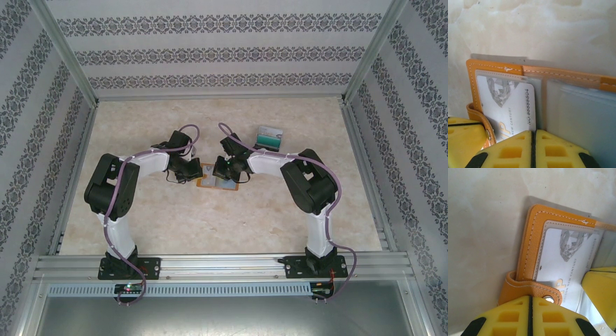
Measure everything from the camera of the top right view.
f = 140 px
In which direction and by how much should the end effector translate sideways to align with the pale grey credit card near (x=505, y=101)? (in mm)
20 mm left to line up with the pale grey credit card near (x=505, y=101).
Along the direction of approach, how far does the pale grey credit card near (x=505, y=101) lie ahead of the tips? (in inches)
0.6 in or so.
